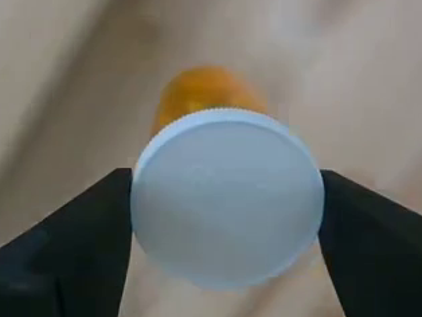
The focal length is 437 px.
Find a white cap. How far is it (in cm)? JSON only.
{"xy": [225, 194], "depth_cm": 9.7}
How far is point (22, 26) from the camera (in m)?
0.236
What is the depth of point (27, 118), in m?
0.245
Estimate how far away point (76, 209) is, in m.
0.081
